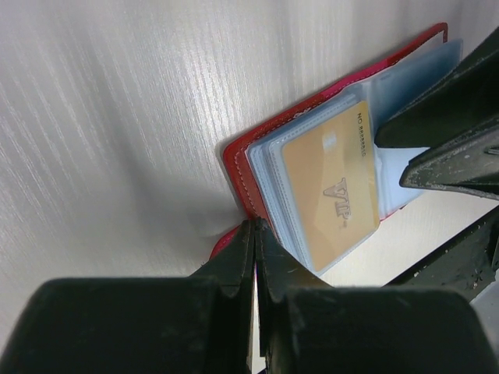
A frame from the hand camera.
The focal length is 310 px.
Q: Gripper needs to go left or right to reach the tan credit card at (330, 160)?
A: right
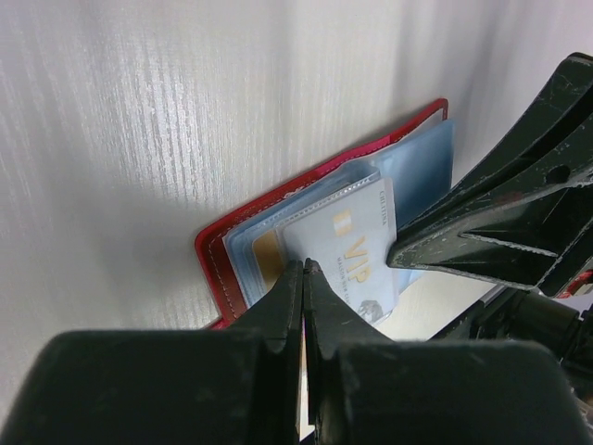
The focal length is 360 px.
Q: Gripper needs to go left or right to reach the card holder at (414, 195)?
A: right
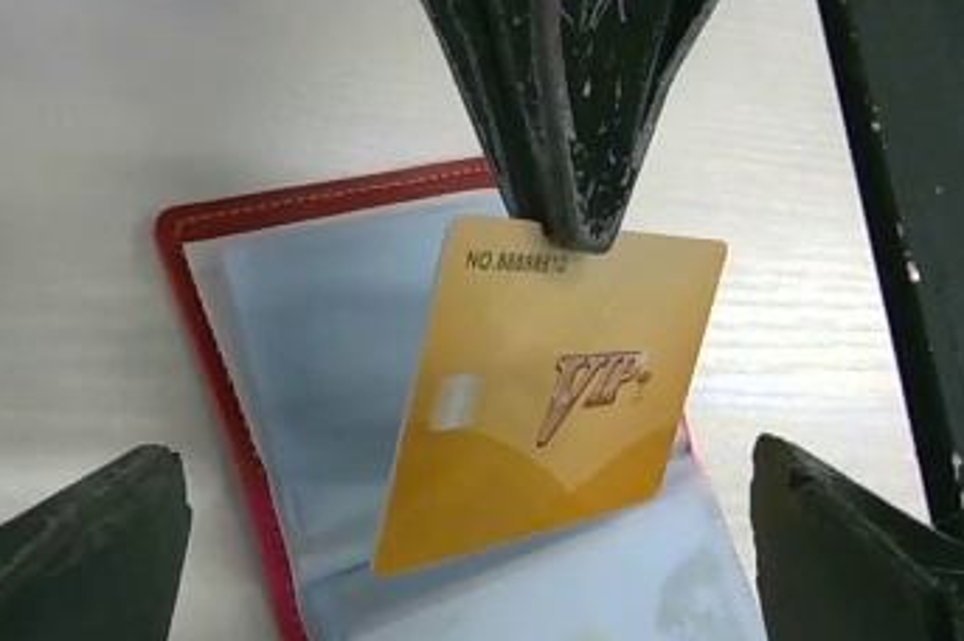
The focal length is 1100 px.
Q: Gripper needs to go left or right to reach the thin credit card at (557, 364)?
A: right
